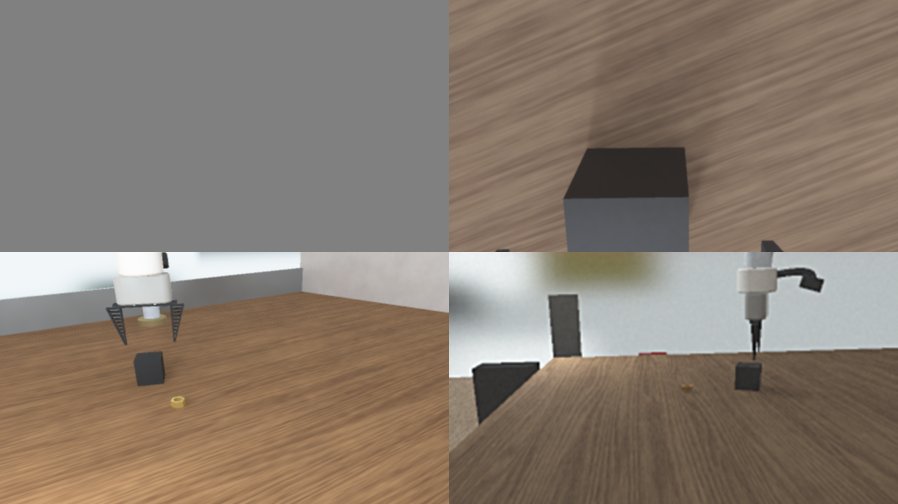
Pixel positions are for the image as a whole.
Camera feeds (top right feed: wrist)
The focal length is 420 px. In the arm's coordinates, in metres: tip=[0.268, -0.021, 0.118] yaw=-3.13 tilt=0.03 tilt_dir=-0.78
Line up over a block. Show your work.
Block: at (628, 210)
Spot straight below the gripper: (641, 217)
Gap right in the picture ~ -0.004 m
Gap up in the picture ~ 0.003 m
Picture right, in the arm's axes = (cos(yaw), sin(yaw)) = (cos(-3.13), sin(-3.13)) = (-1.000, -0.012)
Picture up, in the arm's axes = (-sin(yaw), cos(yaw)) = (0.012, -1.000)
Move = gap right * picture right + gap up * picture up = -0.004 * (-1.000, -0.012) + 0.003 * (0.012, -1.000) = (0.004, -0.003) m
New position = tip + move = (0.268, -0.021) + (0.004, -0.003) = (0.272, -0.024) m
Length of the move = sqrt(0.004**2 + (-0.003)**2) = 0.005 m
Lined up to begin with (within 0.02 m)? 0.005 < 0.02, so yes
